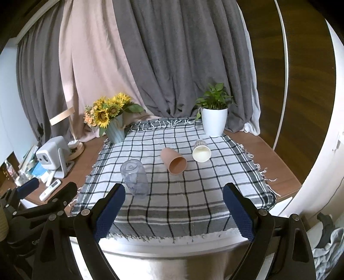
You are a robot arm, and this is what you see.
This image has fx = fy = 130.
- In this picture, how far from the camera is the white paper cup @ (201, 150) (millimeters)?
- About 510 millimeters from the camera.
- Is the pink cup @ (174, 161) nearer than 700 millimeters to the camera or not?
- Yes
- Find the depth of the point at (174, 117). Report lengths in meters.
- Somewhere near 0.823 meters.
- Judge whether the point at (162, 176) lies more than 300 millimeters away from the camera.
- Yes
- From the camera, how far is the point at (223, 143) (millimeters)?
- 615 millimeters.
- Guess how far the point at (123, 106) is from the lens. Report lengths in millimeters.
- I'd say 668 millimeters.
